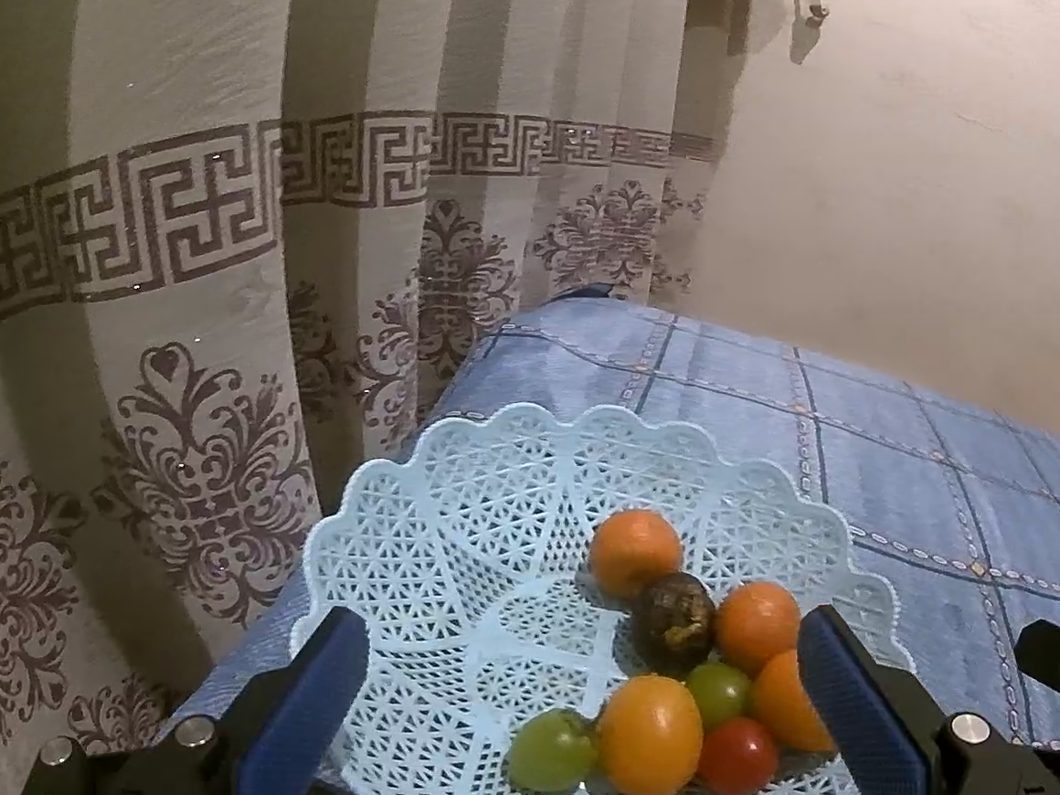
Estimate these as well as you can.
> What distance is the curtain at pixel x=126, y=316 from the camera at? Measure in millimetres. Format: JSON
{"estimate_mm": 138}
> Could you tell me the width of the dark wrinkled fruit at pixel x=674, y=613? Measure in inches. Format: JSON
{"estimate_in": 1.4}
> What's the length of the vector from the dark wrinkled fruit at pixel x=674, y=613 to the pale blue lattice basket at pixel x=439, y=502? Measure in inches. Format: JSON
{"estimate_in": 4.2}
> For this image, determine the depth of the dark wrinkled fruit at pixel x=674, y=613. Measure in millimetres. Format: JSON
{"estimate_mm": 202}
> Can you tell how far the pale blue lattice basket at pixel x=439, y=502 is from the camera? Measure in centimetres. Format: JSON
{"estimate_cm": 23.1}
